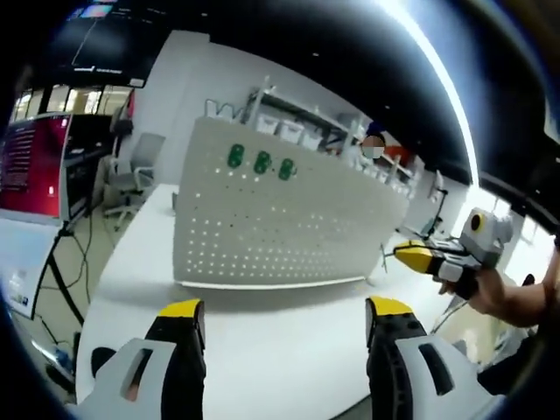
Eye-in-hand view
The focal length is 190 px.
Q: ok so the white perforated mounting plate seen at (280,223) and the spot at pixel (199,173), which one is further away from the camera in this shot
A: the white perforated mounting plate seen at (280,223)
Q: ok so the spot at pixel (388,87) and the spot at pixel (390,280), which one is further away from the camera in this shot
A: the spot at pixel (388,87)
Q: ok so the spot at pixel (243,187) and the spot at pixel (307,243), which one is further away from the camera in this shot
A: the spot at pixel (307,243)
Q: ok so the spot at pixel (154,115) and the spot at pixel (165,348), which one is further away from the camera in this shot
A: the spot at pixel (154,115)
